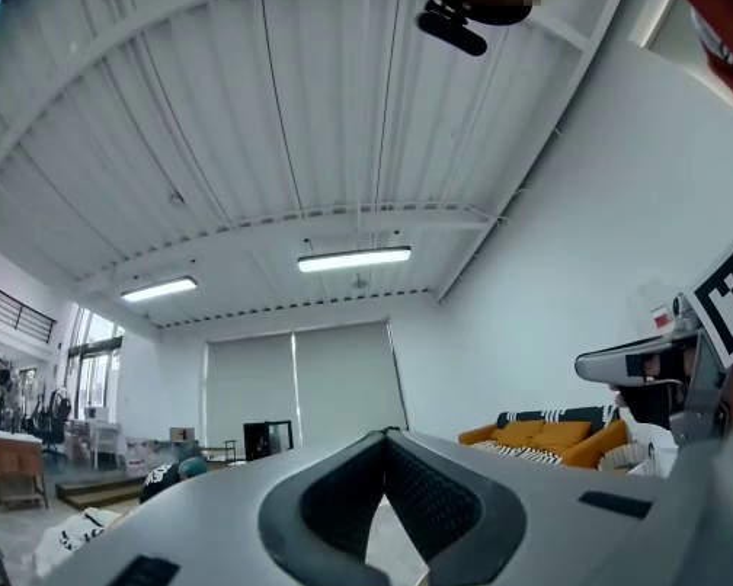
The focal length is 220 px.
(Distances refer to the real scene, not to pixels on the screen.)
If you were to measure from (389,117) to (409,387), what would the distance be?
330.0 cm

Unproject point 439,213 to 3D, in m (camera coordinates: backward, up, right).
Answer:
(-2.125, 0.827, 0.731)

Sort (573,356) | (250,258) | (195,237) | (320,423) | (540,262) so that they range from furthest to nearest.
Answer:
(320,423) → (250,258) → (195,237) → (540,262) → (573,356)

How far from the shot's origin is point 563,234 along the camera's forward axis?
4.500 ft

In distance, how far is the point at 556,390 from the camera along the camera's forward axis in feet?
4.680

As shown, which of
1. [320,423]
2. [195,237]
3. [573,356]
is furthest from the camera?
[320,423]

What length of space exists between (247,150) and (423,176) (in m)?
1.414

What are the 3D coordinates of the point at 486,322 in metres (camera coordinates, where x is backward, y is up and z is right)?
(-2.525, -0.344, 1.516)

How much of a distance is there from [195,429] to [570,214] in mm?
5261

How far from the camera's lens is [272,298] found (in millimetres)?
3218

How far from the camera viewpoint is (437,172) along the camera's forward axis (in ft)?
5.839

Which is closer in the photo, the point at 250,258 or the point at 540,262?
the point at 540,262

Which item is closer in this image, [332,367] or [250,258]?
[250,258]

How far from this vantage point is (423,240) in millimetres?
2568

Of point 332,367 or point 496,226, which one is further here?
point 332,367

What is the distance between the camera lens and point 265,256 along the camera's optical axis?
2.407 metres

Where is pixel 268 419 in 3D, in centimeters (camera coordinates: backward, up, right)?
(-292.5, -191.4, -155.8)

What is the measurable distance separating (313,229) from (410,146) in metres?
1.080

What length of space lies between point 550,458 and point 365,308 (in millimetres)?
3096

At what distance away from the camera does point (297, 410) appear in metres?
3.020

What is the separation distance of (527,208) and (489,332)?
1.496 m

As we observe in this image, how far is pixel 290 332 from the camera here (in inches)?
137.76

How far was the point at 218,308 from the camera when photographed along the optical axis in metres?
3.189
